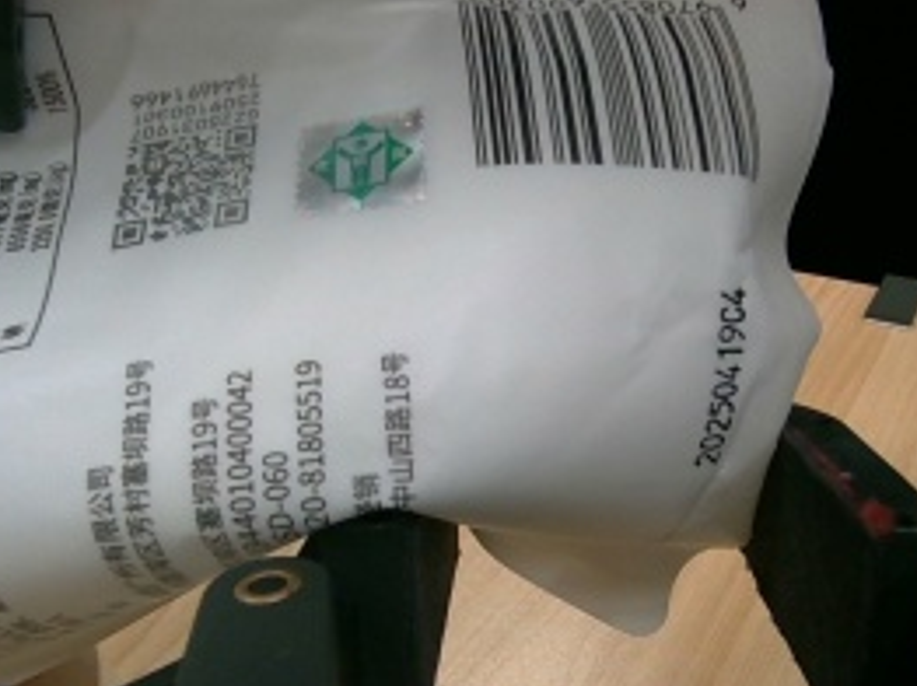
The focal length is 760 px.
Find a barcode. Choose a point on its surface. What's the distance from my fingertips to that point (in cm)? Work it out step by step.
Where the fingertips would meet: at (594, 467), depth ≈ 11.4 cm
Barcode: at (607, 85), depth ≈ 7.4 cm
Ahead = object depth − fingertip depth = 7.4 − 11.4 = -4.0 cm
Right of the fingertips ≈ -0.2 cm
Down from the fingertips ≈ -4.0 cm
Straight-line distance = √(ahead² + right² + down²) = √((-4.0)² + (-0.2)² + (-4.0)²) = 5.7 cm
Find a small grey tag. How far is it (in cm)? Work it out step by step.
Location: (362, 162)
Edge pixels: (299, 168), (421, 156)
Apparent size = √((421 − 299)² + (168 − 156)²) = 123 px
Real size ≈ 1.2 cm
Distance = focal length × real size ÷ apparent size = 760 × 1.2 ÷ 123 = 7.4 cm
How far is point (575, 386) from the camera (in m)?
0.070
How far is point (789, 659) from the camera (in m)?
0.205
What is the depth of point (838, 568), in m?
0.073
